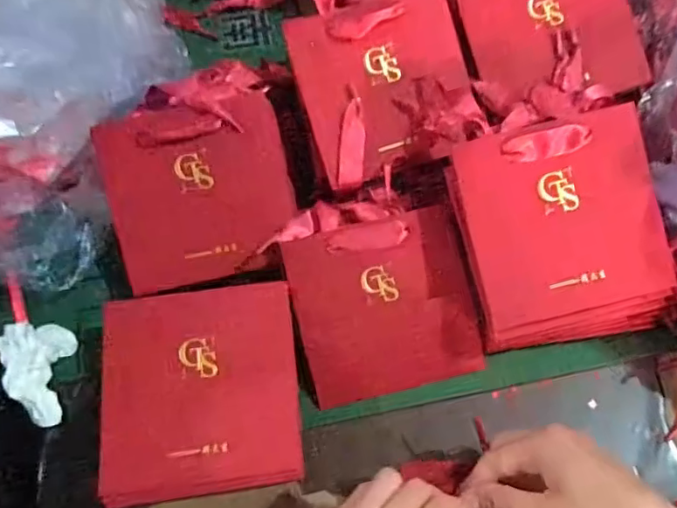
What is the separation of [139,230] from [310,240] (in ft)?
0.455

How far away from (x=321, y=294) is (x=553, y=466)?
212mm

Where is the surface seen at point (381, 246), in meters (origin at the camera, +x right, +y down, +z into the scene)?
(0.035, -0.006, 0.446)

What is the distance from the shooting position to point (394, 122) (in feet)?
1.534

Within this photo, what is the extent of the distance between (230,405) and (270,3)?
17.08 inches

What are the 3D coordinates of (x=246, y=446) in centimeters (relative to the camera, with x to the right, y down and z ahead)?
(-7.0, 14.8, 43.2)

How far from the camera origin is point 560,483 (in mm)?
311

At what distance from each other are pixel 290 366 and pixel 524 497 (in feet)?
0.657

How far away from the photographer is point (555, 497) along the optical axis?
12.21 inches

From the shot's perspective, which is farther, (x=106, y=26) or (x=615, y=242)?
(x=106, y=26)

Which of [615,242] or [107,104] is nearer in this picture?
[615,242]

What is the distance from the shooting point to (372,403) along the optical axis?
0.443m

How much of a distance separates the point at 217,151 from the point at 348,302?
0.526 feet

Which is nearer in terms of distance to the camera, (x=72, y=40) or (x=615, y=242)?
(x=615, y=242)

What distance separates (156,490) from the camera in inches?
16.13

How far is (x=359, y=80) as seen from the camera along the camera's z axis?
46.4 cm

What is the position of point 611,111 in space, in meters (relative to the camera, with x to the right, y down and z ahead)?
(0.201, -0.105, 0.396)

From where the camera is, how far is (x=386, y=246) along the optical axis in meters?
0.446

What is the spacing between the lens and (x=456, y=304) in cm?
44.3

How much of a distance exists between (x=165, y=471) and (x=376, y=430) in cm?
15.9

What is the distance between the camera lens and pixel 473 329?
44.3 cm
